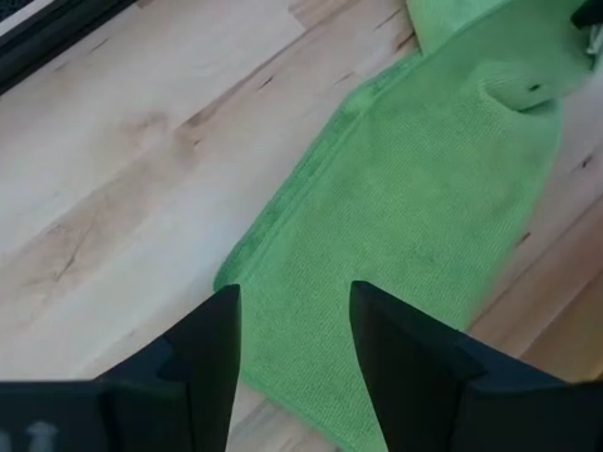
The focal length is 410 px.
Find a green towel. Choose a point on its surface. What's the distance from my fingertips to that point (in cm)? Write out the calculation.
Where the fingertips would meet: at (294, 301), depth ~ 11.0 cm
Green towel: at (398, 209), depth ~ 27.9 cm
Forward = object depth - fingertip depth = 27.9 - 11.0 = 16.9 cm
Right of the fingertips ~ 8.8 cm
Down from the fingertips ~ -3.4 cm
Distance = sqrt(forward**2 + right**2 + down**2) = sqrt(16.9**2 + 8.8**2 + (-3.4)**2) = 19.4 cm
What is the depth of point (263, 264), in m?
0.269
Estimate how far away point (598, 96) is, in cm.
30.0
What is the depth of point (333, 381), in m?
0.259
